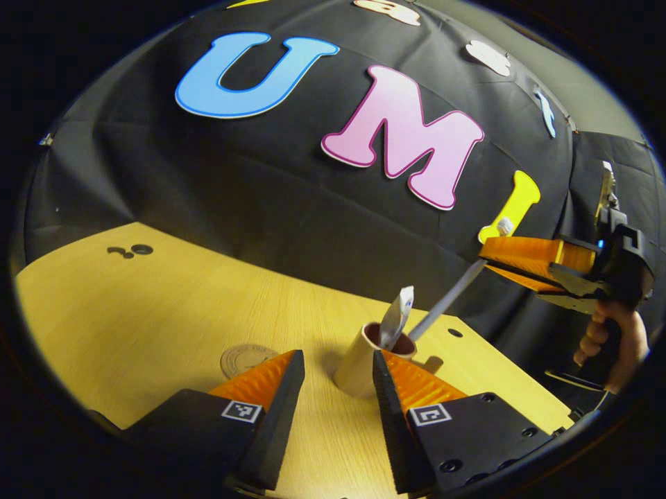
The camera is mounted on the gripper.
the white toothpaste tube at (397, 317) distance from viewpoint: 235 mm
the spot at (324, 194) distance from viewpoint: 455 mm
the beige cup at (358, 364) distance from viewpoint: 230 mm
